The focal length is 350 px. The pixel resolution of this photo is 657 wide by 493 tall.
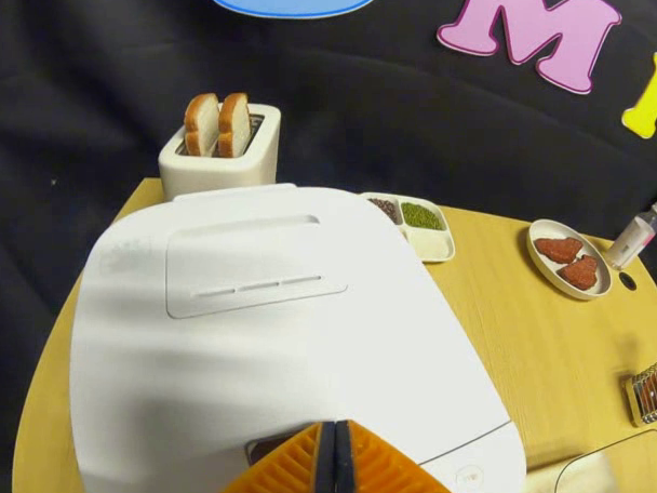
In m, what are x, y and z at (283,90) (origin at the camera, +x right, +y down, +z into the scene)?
(-0.071, -0.286, 0.501)

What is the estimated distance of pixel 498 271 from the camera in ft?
1.812

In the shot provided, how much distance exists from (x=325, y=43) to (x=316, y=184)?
0.296 metres

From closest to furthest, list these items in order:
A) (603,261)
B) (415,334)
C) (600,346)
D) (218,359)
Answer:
(218,359), (415,334), (600,346), (603,261)

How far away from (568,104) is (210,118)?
640mm

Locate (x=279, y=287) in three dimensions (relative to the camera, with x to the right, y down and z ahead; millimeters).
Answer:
(-30, 27, 206)

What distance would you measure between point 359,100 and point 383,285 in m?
0.433

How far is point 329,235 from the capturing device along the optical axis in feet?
0.801

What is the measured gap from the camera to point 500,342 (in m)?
0.427

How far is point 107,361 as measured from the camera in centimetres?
15.4

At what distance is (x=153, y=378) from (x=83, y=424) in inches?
2.08

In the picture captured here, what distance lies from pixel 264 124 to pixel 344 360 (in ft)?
1.177

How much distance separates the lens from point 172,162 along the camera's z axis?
34.2cm

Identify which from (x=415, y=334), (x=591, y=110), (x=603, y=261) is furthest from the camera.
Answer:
(x=603, y=261)

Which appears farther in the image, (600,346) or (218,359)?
(600,346)

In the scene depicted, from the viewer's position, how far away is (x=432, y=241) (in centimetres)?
55.2

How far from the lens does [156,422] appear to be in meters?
0.135

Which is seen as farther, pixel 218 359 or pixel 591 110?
pixel 591 110

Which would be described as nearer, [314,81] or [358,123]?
[314,81]

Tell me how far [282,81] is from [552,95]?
493 mm

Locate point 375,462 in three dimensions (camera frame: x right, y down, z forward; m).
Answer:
(0.017, 0.086, 0.100)

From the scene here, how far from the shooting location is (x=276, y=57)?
457mm

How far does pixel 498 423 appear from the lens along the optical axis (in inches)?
5.77
